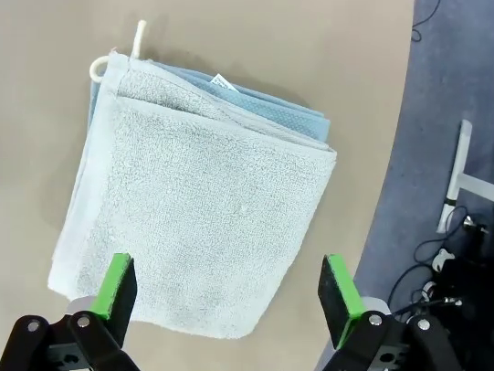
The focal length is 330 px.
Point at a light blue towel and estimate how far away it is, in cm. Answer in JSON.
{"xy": [289, 114], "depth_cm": 22.9}
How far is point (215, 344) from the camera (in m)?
0.296
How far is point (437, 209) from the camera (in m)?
1.232
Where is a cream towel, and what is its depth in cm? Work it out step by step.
Pixel: (202, 213)
Edges: (80, 170), (300, 243)
Size in pixels = √((300 - 80)² + (243 - 170)²) = 232 px
Actual size ≈ 17.5 cm
Depth = focal length × actual size / size in pixels = 330 × 17.5 / 232 = 24.9 cm
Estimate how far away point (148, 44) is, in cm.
24.5
